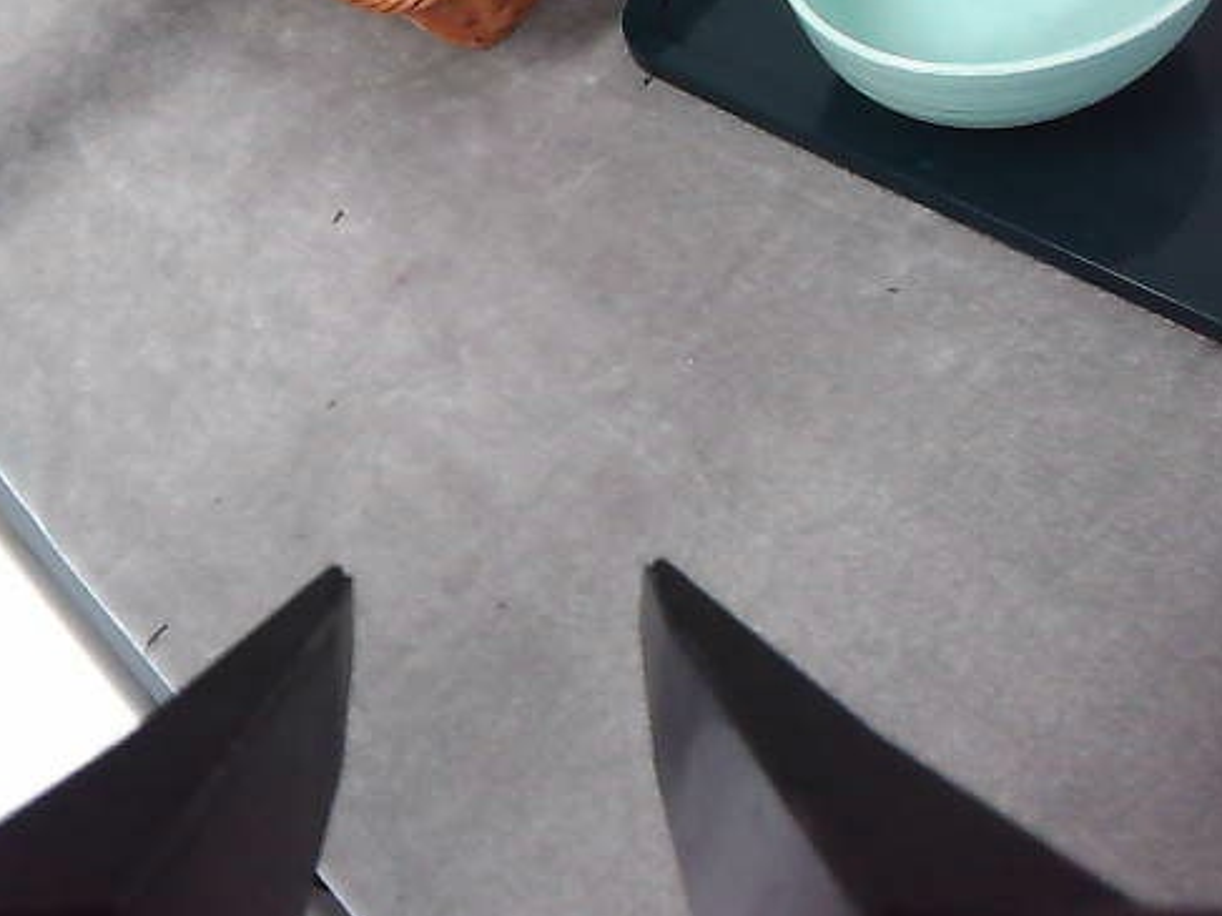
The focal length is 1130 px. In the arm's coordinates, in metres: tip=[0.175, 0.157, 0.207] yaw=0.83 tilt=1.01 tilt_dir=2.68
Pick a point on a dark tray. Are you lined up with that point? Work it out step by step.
Dark tray: at (1142, 194)
Where the gripper would land, going straight down: (801, 858)
Error right in the image ≈ 0.115 m
Error up in the image ≈ 0.158 m
Image right, in the arm's axes = (cos(yaw), sin(yaw)) = (cos(0.83), sin(0.83)) = (0.675, 0.738)
Image up, in the arm's axes = (-sin(yaw), cos(yaw)) = (-0.738, 0.675)
Move = error right × image right + error up × image up = 0.115 × (0.675, 0.738) + 0.158 × (-0.738, 0.675) = (-0.039, 0.192) m
Target = tip + move = (0.175, 0.157) + (-0.039, 0.192) = (0.136, 0.349) m
Length of the move = √((-0.039)² + 0.192²) = 0.196 m
Lined up (within 0.02 m)? 0.196 ≥ 0.02, so no
